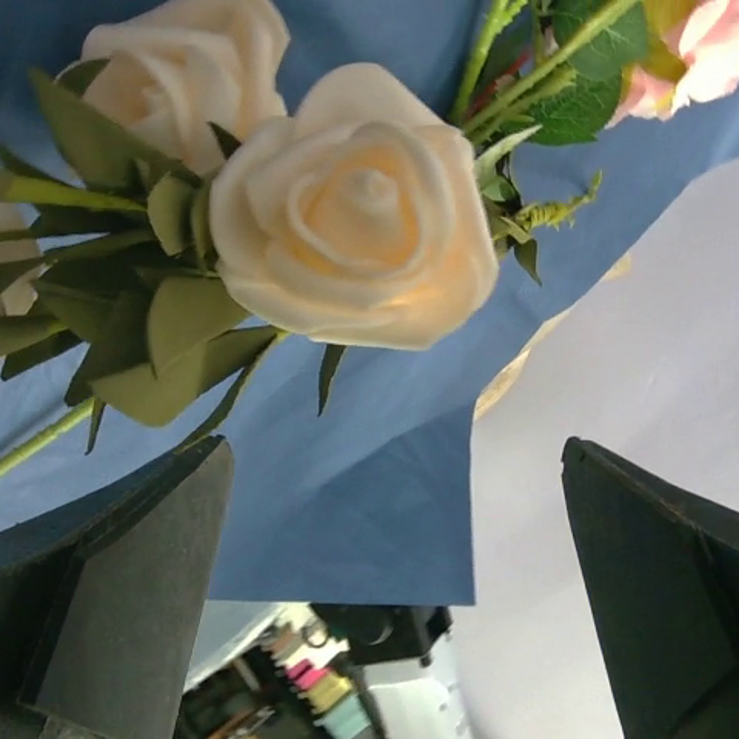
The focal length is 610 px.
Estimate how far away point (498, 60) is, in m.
0.208
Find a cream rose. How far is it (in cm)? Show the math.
Position in the image: (350, 230)
Opposite edges: (254, 132), (465, 320)
Size in pixels = sqrt((465 - 254)**2 + (320 - 132)**2) = 283 px
True size ~ 4.5 cm
Depth = focal length * true size / size in pixels = 610 * 4.5 / 283 = 9.7 cm
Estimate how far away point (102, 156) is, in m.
0.095
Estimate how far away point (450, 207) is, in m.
0.095
